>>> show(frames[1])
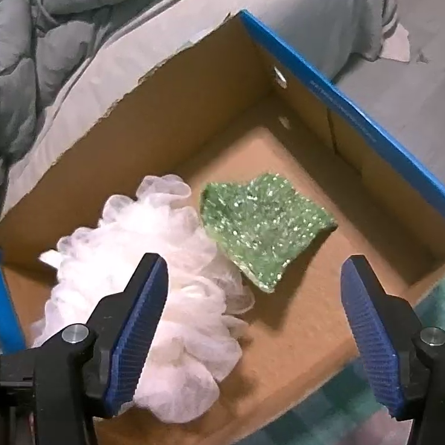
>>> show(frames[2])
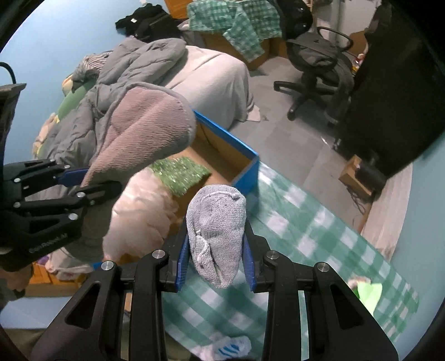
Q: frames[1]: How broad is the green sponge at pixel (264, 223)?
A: 7.3 cm.
